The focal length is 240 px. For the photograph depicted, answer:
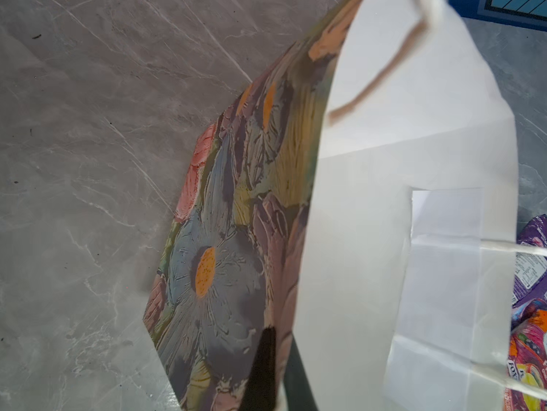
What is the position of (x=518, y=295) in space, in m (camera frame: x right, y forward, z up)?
(0.394, 0.387, -0.135)

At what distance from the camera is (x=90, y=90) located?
1.134ft

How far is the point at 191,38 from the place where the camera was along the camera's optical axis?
1.263 feet

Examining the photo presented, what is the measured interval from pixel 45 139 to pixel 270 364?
410 millimetres

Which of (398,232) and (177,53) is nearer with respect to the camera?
(398,232)

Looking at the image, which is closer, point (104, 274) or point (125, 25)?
point (104, 274)

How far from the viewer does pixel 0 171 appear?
311 mm

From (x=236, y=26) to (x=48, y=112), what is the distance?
0.974 feet

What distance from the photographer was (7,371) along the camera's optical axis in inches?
11.13

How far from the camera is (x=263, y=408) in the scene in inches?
2.42

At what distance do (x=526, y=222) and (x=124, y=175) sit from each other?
0.69 m

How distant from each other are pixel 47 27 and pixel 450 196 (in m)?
0.53

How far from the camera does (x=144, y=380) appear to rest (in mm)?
304

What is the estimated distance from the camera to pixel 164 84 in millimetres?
366

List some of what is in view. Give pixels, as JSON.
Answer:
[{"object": "floral paper bag", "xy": [239, 233]}]

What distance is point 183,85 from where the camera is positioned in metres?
0.37

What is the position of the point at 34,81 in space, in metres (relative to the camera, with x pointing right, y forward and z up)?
(-0.323, 0.335, 0.157)
